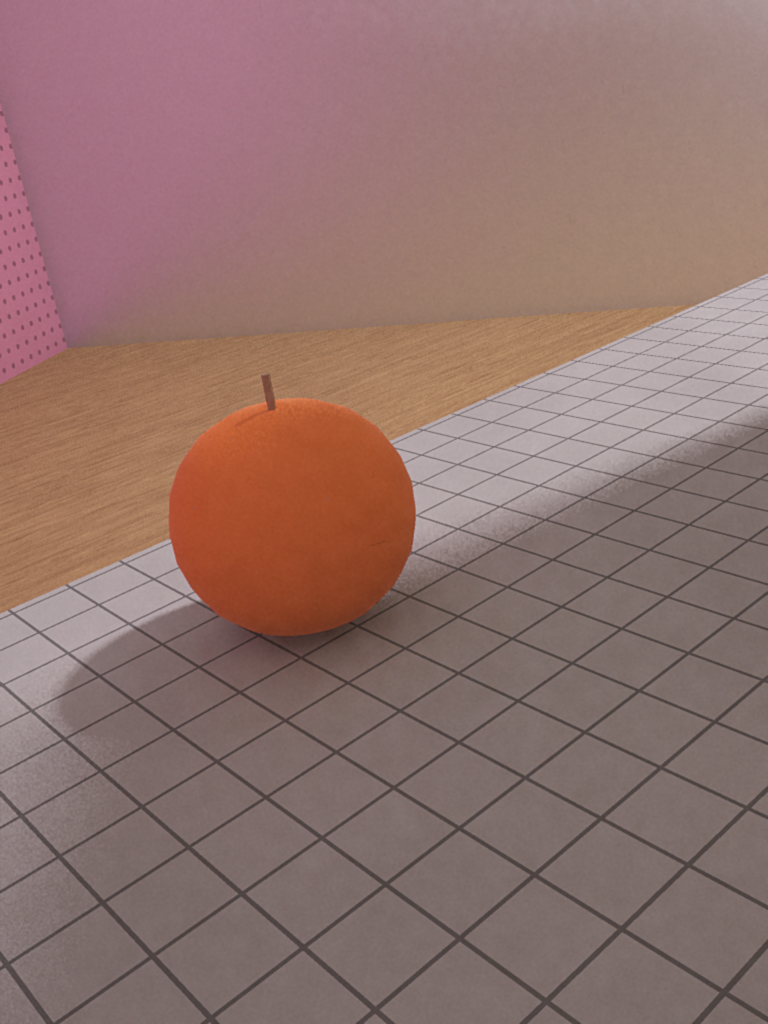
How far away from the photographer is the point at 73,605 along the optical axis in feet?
1.122

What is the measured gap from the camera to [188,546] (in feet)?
0.911

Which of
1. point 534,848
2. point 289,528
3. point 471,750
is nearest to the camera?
point 534,848

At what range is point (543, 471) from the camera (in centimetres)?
38.8

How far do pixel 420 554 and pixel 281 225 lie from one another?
321.6cm

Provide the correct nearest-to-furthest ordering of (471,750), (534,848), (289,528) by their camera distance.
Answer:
(534,848)
(471,750)
(289,528)

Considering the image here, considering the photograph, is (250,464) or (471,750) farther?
(250,464)

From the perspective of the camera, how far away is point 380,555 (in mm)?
278

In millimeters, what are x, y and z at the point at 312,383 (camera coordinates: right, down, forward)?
(-203, -364, 2947)

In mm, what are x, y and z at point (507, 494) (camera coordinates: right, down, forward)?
(44, -6, 373)

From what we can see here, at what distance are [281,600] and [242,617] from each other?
0.016m

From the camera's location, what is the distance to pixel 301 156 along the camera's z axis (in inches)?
128.99

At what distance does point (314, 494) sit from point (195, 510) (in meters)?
0.033

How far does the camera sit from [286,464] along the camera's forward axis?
26.8 cm

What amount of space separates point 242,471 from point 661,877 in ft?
0.458

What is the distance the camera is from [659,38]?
2851mm

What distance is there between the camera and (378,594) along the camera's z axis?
0.943ft

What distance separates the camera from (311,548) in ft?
0.875

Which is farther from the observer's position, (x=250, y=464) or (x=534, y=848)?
(x=250, y=464)

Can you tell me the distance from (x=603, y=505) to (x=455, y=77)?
298.0 centimetres

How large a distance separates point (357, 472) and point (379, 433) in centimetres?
2.2

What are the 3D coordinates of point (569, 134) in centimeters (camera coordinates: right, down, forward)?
(53.9, -109.7, 302.3)
